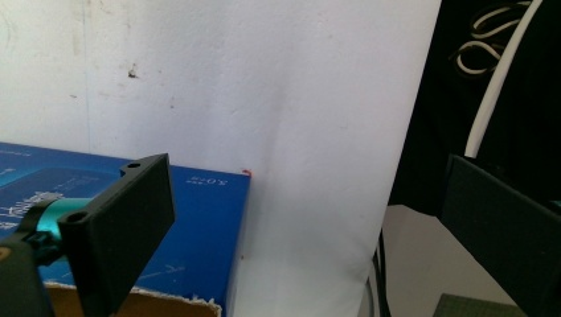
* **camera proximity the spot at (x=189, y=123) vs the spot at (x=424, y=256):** The spot at (x=189, y=123).
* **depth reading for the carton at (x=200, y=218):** 19.2 cm.
